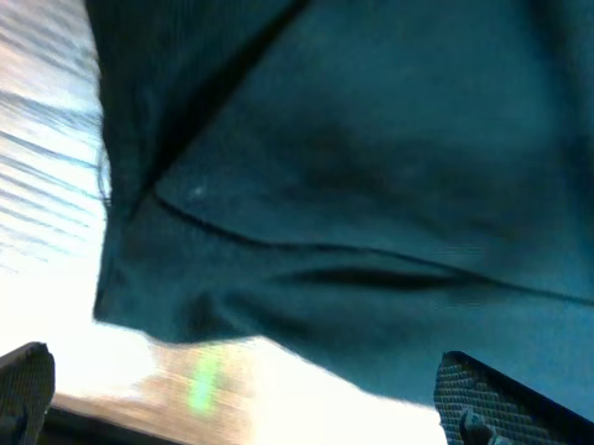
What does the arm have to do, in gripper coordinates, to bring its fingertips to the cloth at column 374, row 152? right by 3.0 centimetres; up by 4.6 centimetres; forward by 2.0 centimetres
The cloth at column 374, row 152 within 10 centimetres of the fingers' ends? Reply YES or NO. YES
